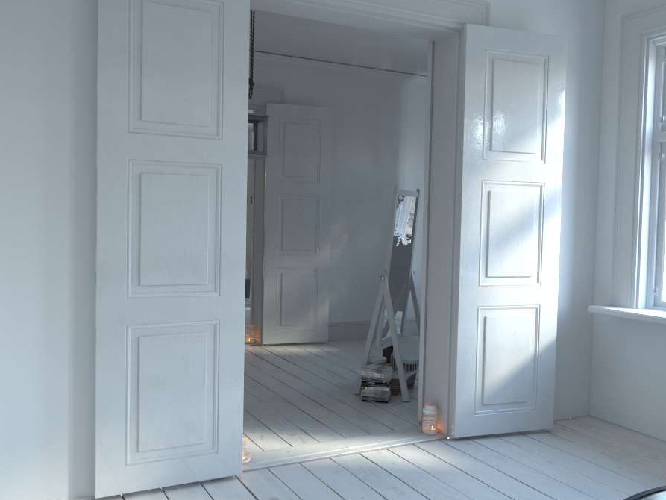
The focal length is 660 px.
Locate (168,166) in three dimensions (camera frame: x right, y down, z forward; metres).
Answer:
(-0.73, -0.37, 2.95)

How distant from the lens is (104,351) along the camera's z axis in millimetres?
2853

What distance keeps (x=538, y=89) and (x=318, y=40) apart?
2.56 meters

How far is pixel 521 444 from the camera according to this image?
12.3 ft

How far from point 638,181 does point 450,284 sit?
4.29ft

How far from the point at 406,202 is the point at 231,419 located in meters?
2.27

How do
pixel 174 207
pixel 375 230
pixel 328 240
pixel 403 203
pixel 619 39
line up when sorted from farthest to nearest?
pixel 375 230 > pixel 328 240 > pixel 403 203 > pixel 619 39 > pixel 174 207

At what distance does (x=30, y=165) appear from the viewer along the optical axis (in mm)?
2752

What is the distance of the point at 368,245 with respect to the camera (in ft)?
23.0

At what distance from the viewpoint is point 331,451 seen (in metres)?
3.53

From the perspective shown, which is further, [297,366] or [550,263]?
[297,366]

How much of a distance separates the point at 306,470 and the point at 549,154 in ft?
7.35

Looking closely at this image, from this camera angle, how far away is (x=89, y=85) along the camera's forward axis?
2.84 meters

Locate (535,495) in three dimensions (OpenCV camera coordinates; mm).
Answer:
(933, 1129, 3034)

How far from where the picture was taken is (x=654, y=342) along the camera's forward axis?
12.8 ft

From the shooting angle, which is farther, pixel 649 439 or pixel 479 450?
pixel 649 439

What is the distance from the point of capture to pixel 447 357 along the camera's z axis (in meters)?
3.82

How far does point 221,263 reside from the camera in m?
3.07

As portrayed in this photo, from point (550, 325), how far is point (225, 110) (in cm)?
227

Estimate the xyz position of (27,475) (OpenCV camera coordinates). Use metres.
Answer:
(-1.29, 0.95, 2.81)

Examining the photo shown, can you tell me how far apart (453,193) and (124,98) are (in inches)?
73.3

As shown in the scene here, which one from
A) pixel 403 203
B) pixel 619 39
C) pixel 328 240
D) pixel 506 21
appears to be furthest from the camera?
pixel 328 240

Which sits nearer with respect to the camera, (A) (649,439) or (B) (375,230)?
(A) (649,439)
